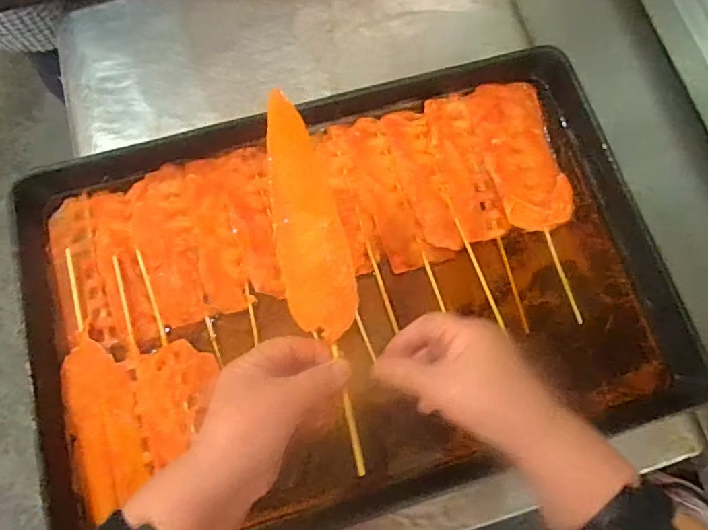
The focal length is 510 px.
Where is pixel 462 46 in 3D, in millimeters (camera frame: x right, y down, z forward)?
(131, -265, 615)

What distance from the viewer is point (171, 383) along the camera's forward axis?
0.480 m

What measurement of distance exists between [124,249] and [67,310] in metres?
0.079

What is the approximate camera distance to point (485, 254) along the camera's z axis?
0.537 m

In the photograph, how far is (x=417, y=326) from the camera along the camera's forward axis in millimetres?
377

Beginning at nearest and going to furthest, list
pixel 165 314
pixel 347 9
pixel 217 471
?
pixel 217 471 < pixel 165 314 < pixel 347 9

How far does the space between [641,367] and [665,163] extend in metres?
0.268

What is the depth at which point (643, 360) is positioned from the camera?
0.506 metres

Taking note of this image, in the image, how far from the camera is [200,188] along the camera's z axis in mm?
540

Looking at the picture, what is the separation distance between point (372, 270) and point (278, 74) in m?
0.263

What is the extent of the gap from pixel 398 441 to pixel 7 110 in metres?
1.662

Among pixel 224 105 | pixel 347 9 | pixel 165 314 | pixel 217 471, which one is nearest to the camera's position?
pixel 217 471

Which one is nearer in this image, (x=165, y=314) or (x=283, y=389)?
(x=283, y=389)

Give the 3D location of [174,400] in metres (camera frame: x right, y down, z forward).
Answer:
(-0.167, 0.126, 0.479)

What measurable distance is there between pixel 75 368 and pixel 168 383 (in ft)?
0.304

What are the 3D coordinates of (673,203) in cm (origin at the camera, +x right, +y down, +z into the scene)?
(37.9, -7.3, 59.7)

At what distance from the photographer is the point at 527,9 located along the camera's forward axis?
715 mm

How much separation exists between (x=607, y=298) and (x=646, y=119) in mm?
265

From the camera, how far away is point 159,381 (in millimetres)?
485

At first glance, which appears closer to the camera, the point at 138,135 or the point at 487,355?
the point at 487,355

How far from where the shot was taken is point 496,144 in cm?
55.6

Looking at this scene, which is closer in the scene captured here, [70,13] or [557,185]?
[557,185]

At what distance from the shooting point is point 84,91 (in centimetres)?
61.6
